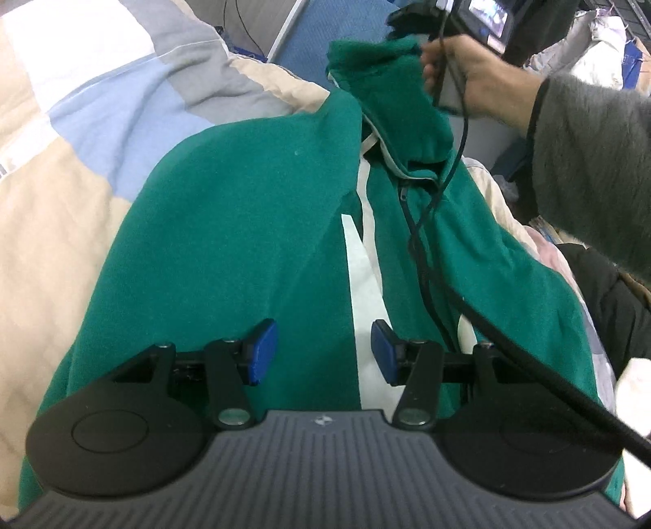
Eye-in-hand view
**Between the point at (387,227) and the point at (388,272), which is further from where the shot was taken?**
point at (387,227)

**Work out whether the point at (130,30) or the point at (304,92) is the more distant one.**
point at (304,92)

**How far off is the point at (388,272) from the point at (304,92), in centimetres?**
40.5

